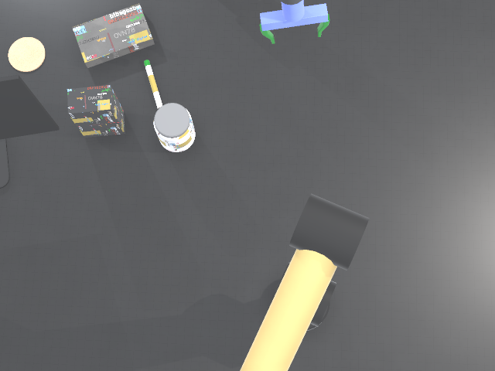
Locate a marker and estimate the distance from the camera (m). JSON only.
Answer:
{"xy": [153, 83], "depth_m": 2.030}

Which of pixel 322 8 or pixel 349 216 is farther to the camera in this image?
pixel 322 8

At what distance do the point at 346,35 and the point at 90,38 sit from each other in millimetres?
623

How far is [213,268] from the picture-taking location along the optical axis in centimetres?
193.3

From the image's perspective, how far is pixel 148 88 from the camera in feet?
6.70

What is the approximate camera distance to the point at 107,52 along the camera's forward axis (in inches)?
79.81

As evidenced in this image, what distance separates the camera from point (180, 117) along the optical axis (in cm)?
189.4

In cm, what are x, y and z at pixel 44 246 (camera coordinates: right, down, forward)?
(-46.9, 14.2, 195.4)

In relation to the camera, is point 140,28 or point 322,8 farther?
point 140,28

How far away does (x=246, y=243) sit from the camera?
194.6cm

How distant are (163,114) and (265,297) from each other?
475 mm

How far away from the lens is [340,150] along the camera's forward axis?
199.4 centimetres

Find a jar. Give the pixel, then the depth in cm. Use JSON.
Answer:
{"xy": [174, 127], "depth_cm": 188.9}

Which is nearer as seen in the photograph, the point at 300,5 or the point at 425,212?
the point at 300,5

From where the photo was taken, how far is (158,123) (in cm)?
189.2

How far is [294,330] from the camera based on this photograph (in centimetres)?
144.9

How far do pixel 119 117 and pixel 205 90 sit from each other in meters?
0.23

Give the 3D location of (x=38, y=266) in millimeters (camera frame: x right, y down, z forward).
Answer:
(-481, 186, 1943)

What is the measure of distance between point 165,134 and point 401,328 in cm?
68.5
